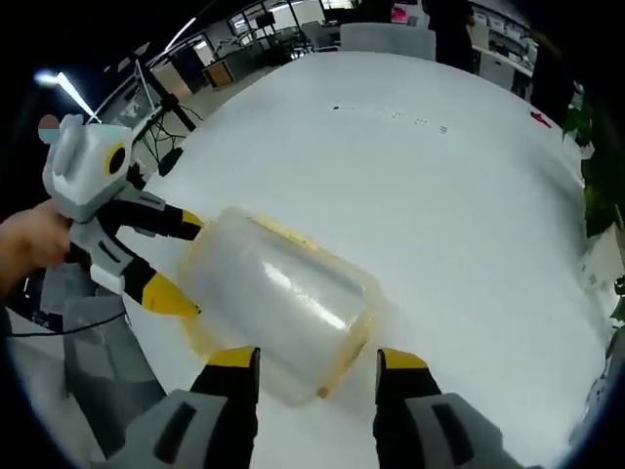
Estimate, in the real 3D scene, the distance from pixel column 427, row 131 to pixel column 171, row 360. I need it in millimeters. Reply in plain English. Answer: It comes to 543 mm.
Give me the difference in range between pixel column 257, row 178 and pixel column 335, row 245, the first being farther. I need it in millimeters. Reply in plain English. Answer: Estimated 82 mm.
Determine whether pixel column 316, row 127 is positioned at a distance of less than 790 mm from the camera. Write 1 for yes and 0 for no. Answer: 1
